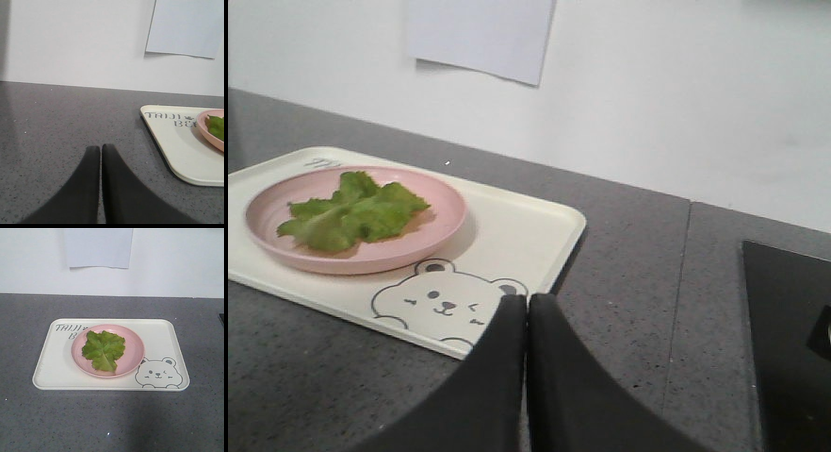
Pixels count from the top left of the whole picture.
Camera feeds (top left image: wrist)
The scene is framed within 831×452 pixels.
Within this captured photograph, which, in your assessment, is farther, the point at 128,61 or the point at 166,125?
the point at 128,61

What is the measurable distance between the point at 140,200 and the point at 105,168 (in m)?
0.027

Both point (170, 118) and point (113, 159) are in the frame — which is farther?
point (170, 118)

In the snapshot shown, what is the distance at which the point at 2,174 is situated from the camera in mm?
289

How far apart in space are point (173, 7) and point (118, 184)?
63.4 centimetres

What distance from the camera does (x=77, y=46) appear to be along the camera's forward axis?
65.2 cm

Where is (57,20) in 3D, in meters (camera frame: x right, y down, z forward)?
(-0.149, -0.251, 0.622)

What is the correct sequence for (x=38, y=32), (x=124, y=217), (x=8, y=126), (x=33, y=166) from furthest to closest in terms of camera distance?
(x=38, y=32) > (x=8, y=126) > (x=33, y=166) > (x=124, y=217)

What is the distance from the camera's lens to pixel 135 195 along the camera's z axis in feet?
0.247

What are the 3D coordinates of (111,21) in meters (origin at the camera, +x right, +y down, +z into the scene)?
(-0.001, -0.250, 0.632)

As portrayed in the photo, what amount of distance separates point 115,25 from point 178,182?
0.469 metres

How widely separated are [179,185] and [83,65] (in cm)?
46.3

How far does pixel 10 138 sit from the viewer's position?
36.9 cm

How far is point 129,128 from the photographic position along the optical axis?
455mm

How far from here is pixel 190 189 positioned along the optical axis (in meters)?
0.305

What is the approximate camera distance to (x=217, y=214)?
0.271 meters

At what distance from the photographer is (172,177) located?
324 millimetres
